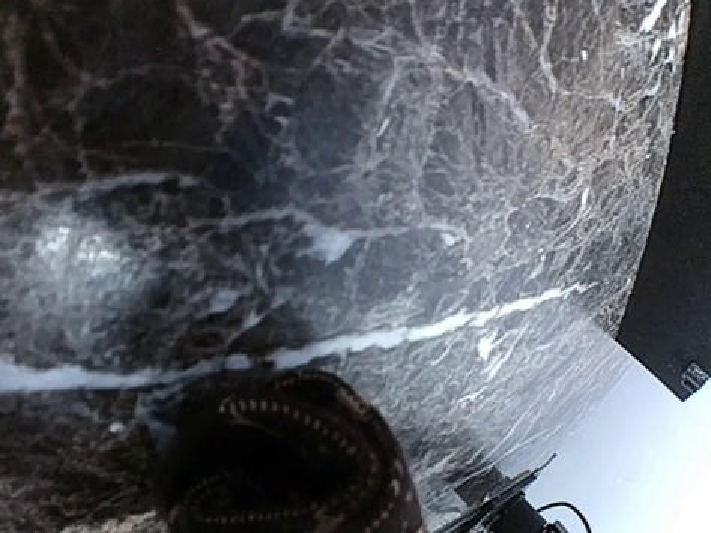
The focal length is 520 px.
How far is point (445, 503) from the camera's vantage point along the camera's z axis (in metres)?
0.329

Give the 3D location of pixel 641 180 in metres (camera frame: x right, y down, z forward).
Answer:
(0.108, -0.033, 0.173)

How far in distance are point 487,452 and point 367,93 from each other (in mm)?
276

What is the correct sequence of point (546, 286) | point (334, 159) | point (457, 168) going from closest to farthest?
point (334, 159)
point (457, 168)
point (546, 286)

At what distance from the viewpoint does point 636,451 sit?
28.03 inches

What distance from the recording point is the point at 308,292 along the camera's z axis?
85mm

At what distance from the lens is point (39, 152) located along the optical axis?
0.143 feet

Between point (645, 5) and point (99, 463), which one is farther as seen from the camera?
point (645, 5)

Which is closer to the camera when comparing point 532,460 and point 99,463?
point 99,463

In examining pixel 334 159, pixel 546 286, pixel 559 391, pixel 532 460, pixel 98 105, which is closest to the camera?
pixel 98 105

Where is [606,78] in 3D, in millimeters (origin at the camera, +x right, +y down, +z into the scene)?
(60, -45, 108)

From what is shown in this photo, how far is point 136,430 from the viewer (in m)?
0.078

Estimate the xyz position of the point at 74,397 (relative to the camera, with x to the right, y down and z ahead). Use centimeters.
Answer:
(-4.0, 1.9, 6.5)

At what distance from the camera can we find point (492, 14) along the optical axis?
72 millimetres

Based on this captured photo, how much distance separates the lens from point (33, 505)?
72 millimetres

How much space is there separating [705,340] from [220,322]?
281 mm

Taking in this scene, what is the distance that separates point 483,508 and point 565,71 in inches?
21.26

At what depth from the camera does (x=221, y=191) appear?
62 mm

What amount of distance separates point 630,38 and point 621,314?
255 millimetres

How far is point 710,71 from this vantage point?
130 mm

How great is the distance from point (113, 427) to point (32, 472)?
16 millimetres

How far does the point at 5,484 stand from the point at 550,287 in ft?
0.541

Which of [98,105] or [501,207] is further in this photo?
[501,207]
